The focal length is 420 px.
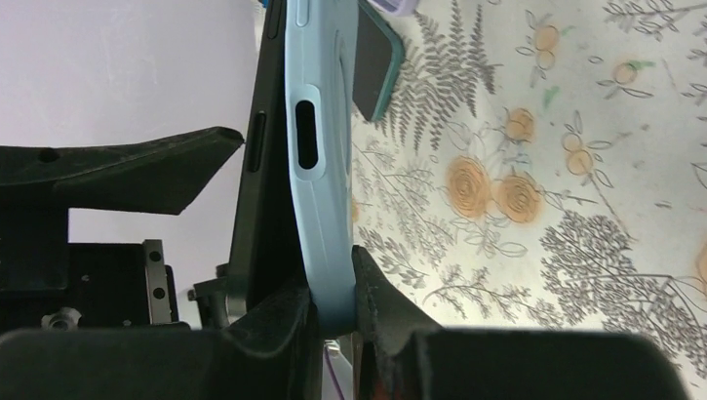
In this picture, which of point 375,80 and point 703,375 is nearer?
point 703,375

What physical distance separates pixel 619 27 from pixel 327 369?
538mm

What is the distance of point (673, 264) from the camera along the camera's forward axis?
0.169 m

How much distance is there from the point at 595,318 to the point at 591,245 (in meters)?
0.036

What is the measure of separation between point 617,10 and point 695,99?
4.7cm

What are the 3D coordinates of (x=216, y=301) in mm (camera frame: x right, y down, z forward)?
(-148, 111, 451)

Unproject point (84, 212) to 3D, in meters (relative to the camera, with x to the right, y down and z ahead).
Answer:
(-0.439, 0.020, 0.669)

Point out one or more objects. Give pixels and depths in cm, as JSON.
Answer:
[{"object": "light blue case", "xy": [318, 93], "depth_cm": 11.2}, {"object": "teal-edged phone", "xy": [376, 73], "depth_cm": 32.3}]

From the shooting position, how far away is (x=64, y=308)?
18.4cm

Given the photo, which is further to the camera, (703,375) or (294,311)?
(703,375)

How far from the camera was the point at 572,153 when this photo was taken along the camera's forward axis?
20.0 cm

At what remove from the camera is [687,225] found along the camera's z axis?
0.163 m

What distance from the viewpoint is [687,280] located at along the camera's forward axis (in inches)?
6.50

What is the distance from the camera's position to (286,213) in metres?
0.129

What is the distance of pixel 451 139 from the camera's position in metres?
0.274

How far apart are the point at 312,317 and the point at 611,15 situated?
0.562ft

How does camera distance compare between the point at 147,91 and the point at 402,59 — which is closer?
the point at 402,59

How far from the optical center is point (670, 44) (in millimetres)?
157
